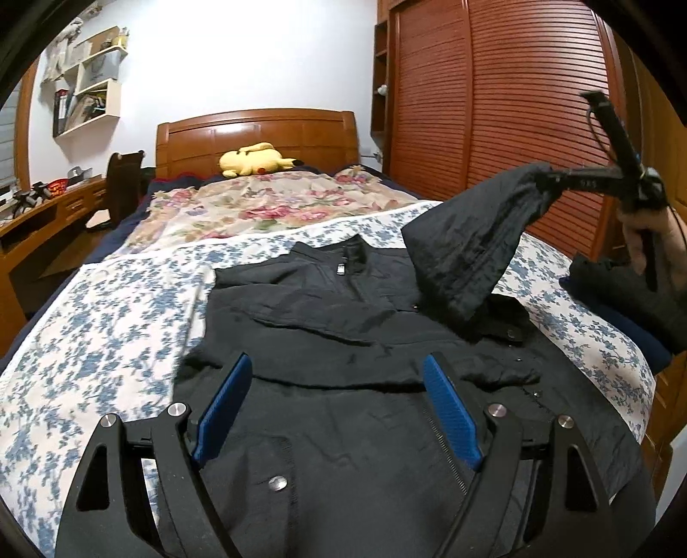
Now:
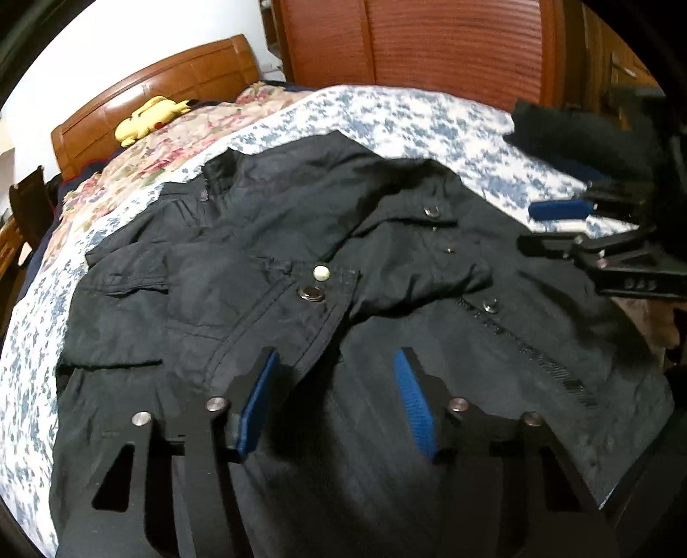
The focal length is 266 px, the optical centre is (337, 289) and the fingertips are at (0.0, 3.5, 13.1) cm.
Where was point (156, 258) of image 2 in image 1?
[317, 310]
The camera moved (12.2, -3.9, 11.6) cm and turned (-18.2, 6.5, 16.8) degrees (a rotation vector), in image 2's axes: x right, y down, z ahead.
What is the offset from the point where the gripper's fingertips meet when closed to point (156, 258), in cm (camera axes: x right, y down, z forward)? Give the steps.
In image 1: (317, 310)
Lens distortion: too large to triangulate
Depth ≈ 24.6 cm
Right of the camera ≈ -20.2 cm
Down from the camera ≈ -3.5 cm
Offset = (right, down, depth) - fingertips = (-20.2, -3.5, 24.6) - (0.0, 3.5, 13.1) = (-20.2, -7.0, 11.5) cm
Between the fingers? no
